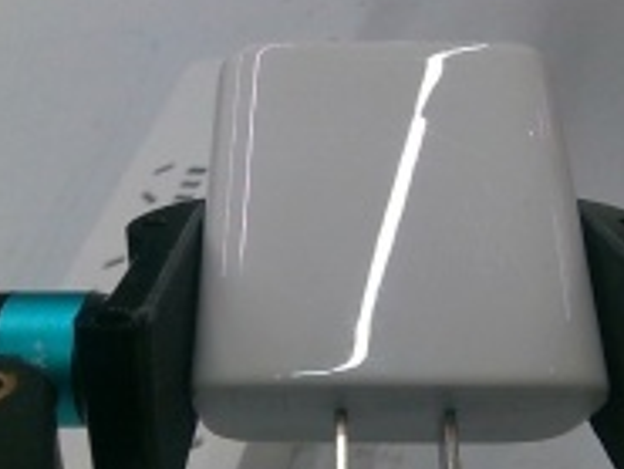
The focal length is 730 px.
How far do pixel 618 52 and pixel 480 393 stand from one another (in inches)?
9.32

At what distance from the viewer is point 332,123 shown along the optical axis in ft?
0.338

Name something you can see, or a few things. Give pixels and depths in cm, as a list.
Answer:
- white charger (389,241): 9.3 cm

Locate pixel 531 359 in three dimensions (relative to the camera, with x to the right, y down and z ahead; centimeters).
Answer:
(2.6, 1.5, 8.5)

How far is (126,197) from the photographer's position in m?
0.263

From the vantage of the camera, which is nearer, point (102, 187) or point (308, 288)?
point (308, 288)

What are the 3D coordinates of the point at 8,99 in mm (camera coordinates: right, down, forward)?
(-161, -71, 391)

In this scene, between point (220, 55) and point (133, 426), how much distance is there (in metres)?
0.302

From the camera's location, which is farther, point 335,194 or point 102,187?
point 102,187

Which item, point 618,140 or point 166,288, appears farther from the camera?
point 618,140

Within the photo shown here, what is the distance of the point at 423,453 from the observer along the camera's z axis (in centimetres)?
20.3

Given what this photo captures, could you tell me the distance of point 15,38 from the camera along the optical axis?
0.433m

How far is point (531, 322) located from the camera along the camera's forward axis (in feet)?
0.287

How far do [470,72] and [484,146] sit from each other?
0.047 feet

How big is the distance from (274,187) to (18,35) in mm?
391

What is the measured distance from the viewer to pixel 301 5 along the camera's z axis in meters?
0.367

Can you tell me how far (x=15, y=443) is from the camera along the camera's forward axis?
62mm

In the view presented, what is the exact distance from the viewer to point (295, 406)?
88 mm
